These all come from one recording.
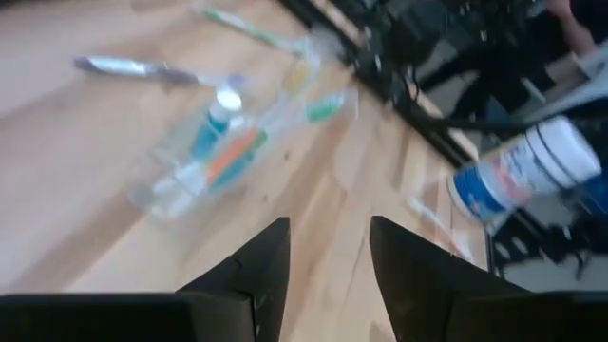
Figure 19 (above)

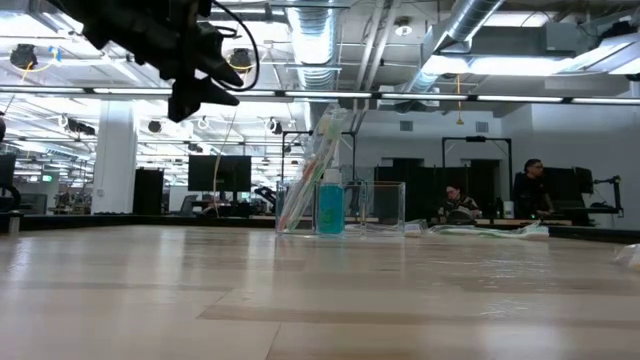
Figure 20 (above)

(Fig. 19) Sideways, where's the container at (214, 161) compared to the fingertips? 8.1 centimetres to the left.
